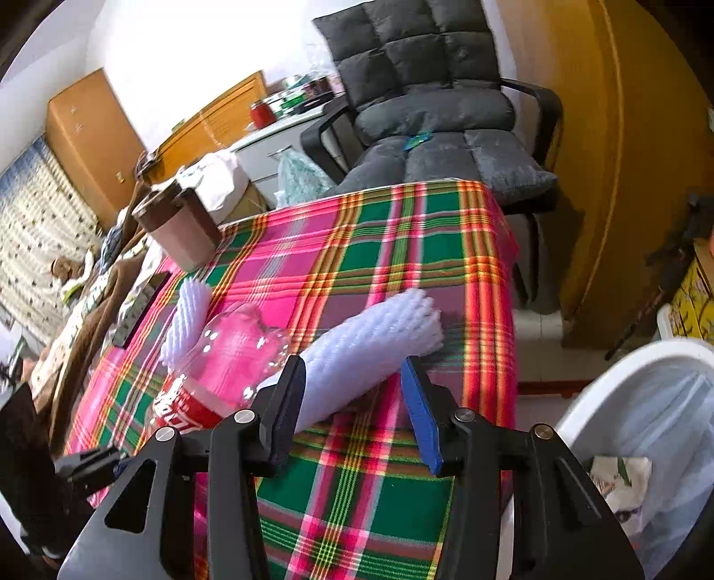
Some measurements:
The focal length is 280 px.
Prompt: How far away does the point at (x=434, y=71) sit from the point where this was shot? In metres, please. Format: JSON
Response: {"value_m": 0.479}

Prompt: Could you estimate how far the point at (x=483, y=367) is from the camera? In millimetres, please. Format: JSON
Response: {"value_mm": 145}

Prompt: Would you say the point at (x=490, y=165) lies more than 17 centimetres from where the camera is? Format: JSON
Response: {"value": true}

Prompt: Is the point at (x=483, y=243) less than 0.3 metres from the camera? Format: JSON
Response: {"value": true}

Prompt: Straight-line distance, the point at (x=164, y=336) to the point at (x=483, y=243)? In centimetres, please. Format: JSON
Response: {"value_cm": 37.8}

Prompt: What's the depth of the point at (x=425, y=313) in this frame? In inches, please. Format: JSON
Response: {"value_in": 6.1}

